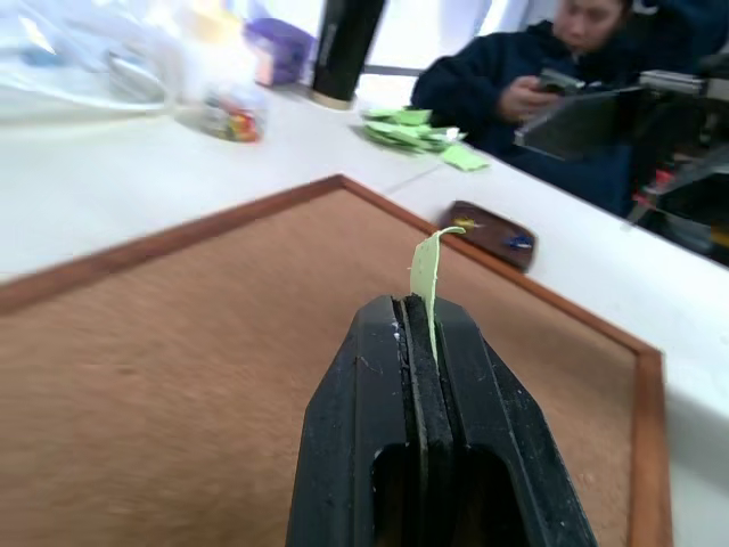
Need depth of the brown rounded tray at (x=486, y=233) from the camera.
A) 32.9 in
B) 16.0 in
B) 16.0 in
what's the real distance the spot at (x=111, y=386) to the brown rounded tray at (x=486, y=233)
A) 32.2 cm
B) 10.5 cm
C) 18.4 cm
A) 32.2 cm
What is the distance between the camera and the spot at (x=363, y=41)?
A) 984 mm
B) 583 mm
B) 583 mm
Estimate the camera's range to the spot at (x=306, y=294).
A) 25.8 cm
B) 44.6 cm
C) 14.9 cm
A) 25.8 cm
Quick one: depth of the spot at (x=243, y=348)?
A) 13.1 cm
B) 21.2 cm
B) 21.2 cm
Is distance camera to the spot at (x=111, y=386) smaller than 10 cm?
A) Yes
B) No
B) No
